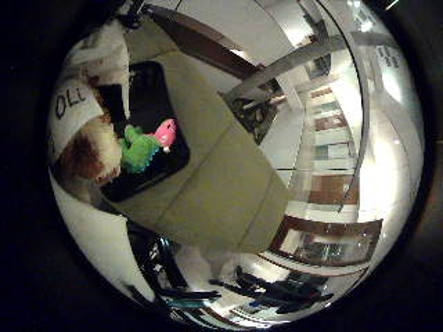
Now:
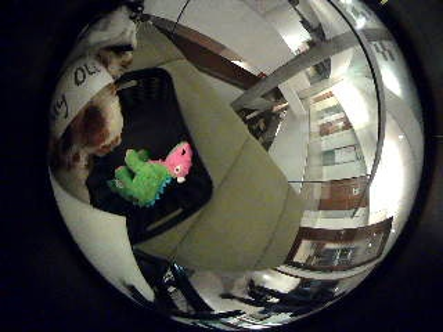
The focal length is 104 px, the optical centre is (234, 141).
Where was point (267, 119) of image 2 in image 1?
[265, 110]
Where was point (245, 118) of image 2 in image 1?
[241, 107]
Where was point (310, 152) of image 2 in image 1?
[303, 145]
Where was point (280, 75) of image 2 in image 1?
[278, 67]
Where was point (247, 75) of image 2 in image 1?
[245, 64]
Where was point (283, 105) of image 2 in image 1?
[280, 98]
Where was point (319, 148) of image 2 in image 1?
[312, 142]
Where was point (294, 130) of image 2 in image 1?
[289, 123]
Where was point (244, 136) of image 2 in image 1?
[228, 120]
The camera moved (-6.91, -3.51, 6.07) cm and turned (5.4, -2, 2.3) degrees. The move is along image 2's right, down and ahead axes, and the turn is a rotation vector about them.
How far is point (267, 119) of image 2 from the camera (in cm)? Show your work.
Match in image 1: (265, 110)
Lens distortion: small
Without the rotation = (265, 110) rotated by (-5.4, 2, -2.3) degrees = (267, 119)
Parallax in x = 267 - 267 = 0 px, too small to triangulate
Depth ≈ 582.9 cm
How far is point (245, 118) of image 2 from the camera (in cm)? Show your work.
Match in image 1: (241, 107)
Lens distortion: small
Without the rotation = (241, 107) rotated by (-5.4, 2, -2.3) degrees = (243, 117)
Parallax in x = 243 - 245 = -2 px, too small to triangulate
Depth ≈ 580.4 cm
